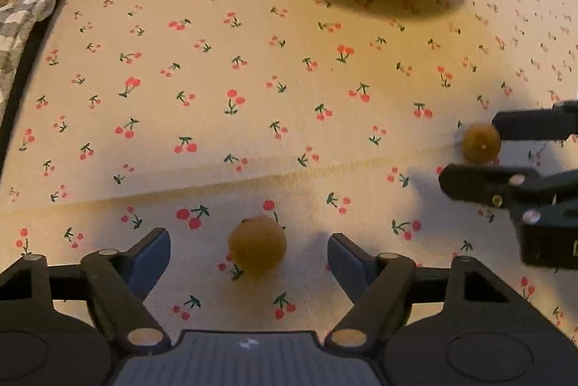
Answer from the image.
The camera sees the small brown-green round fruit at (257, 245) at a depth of 14.5 cm.
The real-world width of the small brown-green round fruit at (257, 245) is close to 2.6 cm.
